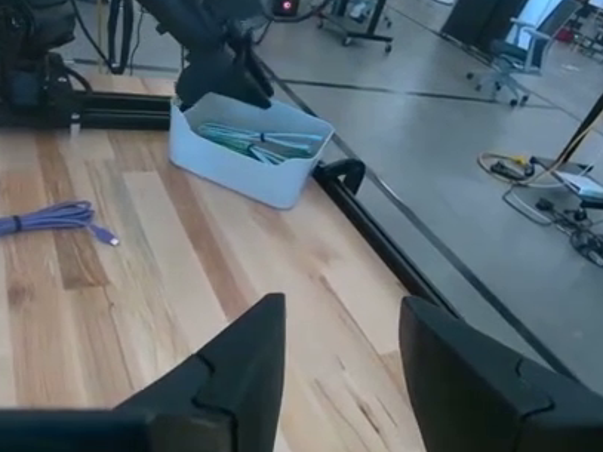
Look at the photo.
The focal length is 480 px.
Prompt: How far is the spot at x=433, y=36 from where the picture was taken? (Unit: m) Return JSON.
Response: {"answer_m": 6.26}

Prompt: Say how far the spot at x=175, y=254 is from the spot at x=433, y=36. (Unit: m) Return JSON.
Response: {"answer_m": 6.52}

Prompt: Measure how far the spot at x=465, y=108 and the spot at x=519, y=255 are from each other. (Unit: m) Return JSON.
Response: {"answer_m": 2.31}

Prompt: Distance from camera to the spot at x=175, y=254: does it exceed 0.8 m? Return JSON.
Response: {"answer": false}

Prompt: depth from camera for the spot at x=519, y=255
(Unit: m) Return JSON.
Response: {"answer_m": 2.61}

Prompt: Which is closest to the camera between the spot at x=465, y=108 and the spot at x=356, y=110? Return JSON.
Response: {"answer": "spot at x=356, y=110"}

